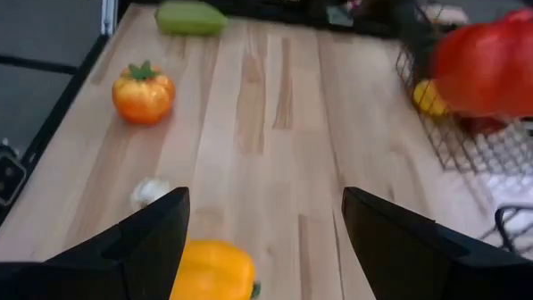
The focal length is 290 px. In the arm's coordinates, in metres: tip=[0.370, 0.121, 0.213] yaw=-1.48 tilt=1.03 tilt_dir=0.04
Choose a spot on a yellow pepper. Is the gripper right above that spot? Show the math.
Yellow pepper: at (216, 286)
Where the gripper would land: (244, 297)
Offset right in the image ≈ -0.022 m
Offset up in the image ≈ 0.006 m
Image right, in the arm's axes = (cos(yaw), sin(yaw)) = (cos(-1.48), sin(-1.48)) = (0.091, -0.996)
Image up, in the arm's axes = (-sin(yaw), cos(yaw)) = (0.996, 0.091)
Move = offset right × image right + offset up × image up = -0.022 × (0.091, -0.996) + 0.006 × (0.996, 0.091) = (0.004, 0.022) m
Goal = tip + move = (0.370, 0.121) + (0.004, 0.022) = (0.374, 0.143) m
Length of the move = √(0.004² + 0.022²) = 0.022 m
Lined up (within 0.02 m)? 0.022 ≥ 0.02, so no
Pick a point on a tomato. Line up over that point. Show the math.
Tomato: at (143, 87)
Where the gripper would land: (244, 297)
Offset right in the image ≈ -0.128 m
Offset up in the image ≈ 0.232 m
Image right, in the arm's axes = (cos(yaw), sin(yaw)) = (cos(-1.48), sin(-1.48)) = (0.091, -0.996)
Image up, in the arm's axes = (-sin(yaw), cos(yaw)) = (0.996, 0.091)
Move = offset right × image right + offset up × image up = -0.128 × (0.091, -0.996) + 0.232 × (0.996, 0.091) = (0.219, 0.149) m
Goal = tip + move = (0.370, 0.121) + (0.219, 0.149) = (0.589, 0.270) m
Length of the move = √(0.219² + 0.149²) = 0.265 m
Lined up before moving (within 0.02 m)? 0.265 ≥ 0.02, so no
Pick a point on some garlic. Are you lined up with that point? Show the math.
Garlic: at (153, 187)
Where the gripper would land: (244, 297)
Offset right in the image ≈ -0.093 m
Offset up in the image ≈ 0.103 m
Image right, in the arm's axes = (cos(yaw), sin(yaw)) = (cos(-1.48), sin(-1.48)) = (0.091, -0.996)
Image up, in the arm's axes = (-sin(yaw), cos(yaw)) = (0.996, 0.091)
Move = offset right × image right + offset up × image up = -0.093 × (0.091, -0.996) + 0.103 × (0.996, 0.091) = (0.094, 0.102) m
Goal = tip + move = (0.370, 0.121) + (0.094, 0.102) = (0.464, 0.223) m
Length of the move = √(0.094² + 0.102²) = 0.139 m
Lined up (within 0.02 m)? 0.139 ≥ 0.02, so no
